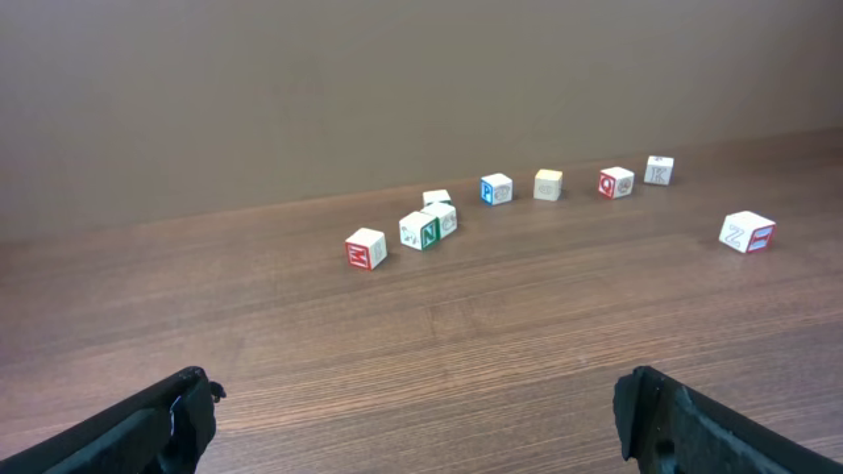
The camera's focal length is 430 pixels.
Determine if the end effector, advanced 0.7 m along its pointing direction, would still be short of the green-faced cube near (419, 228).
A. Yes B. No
B
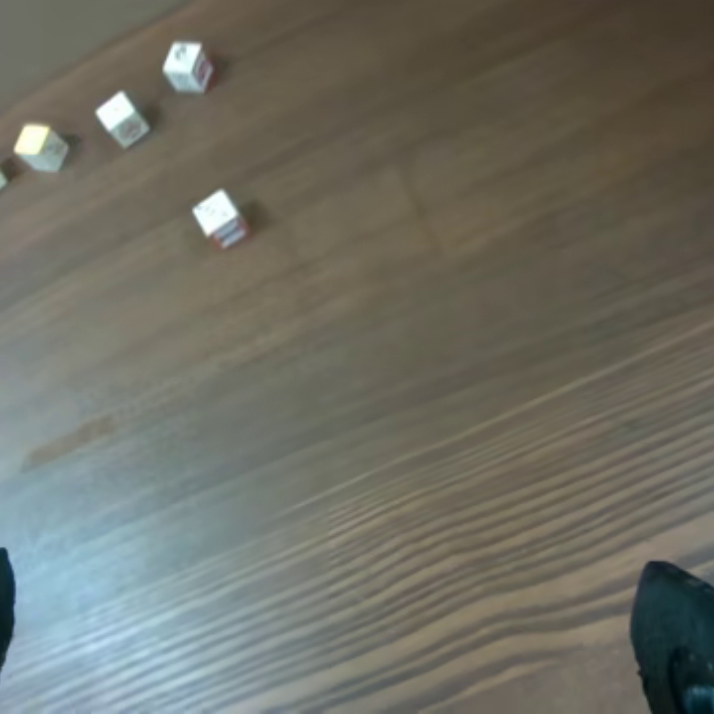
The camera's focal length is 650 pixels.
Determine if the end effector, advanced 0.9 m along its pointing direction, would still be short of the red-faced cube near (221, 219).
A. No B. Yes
A
